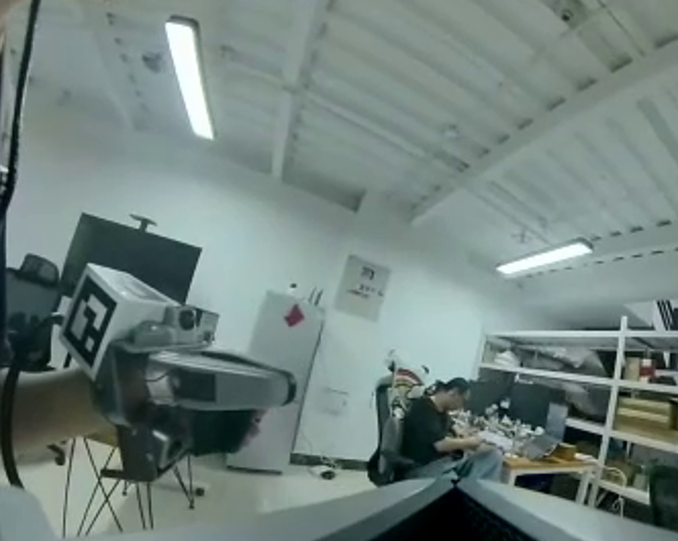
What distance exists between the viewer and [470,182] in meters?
2.260

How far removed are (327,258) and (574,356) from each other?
3476 millimetres

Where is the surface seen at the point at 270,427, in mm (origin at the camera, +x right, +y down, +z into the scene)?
(-635, 1266, 2470)

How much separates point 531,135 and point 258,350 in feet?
8.180

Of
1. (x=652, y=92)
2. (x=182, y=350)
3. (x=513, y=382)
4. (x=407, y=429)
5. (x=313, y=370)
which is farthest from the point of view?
(x=313, y=370)

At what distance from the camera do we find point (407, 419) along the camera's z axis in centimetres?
179.3

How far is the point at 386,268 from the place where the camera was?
324.7 centimetres

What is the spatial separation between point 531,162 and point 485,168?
0.375 meters

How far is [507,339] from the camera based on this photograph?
3259 millimetres

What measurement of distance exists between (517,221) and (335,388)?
2421 millimetres

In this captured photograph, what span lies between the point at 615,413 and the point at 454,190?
227.8 centimetres

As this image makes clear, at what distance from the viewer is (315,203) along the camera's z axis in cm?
341.9

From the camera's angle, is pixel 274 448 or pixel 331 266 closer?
pixel 274 448

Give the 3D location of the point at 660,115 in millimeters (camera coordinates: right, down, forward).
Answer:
(1655, -1019, 1062)

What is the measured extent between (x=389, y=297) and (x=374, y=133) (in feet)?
5.136

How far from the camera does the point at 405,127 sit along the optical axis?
2300 mm

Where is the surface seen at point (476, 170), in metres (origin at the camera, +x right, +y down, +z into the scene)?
(0.998, -0.808, 2.198)

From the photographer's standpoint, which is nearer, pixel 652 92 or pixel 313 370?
pixel 652 92

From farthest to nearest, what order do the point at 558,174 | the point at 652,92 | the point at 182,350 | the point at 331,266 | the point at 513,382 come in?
the point at 331,266, the point at 513,382, the point at 558,174, the point at 652,92, the point at 182,350

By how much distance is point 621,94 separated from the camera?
1.008m

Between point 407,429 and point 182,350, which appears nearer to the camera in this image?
point 182,350

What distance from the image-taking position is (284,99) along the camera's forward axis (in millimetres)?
2194

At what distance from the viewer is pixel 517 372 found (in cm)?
267.3
